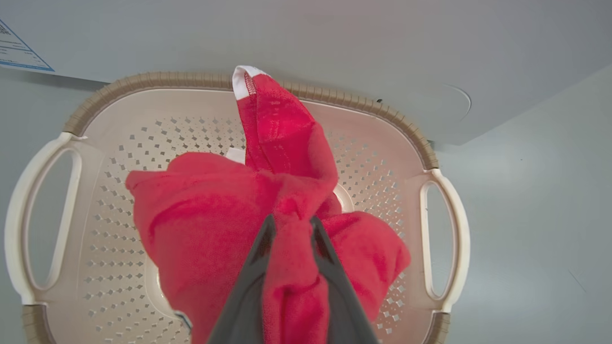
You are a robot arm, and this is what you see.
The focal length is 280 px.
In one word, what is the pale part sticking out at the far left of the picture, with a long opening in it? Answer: Handle
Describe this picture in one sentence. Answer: A gripper holds a bunched-up red cloth above a pale plastic basket with two handles, next to a light grey surface.
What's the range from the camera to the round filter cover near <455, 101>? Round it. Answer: 0.31 m
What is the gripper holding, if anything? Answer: A red cloth
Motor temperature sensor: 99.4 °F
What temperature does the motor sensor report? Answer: 99.4 °F
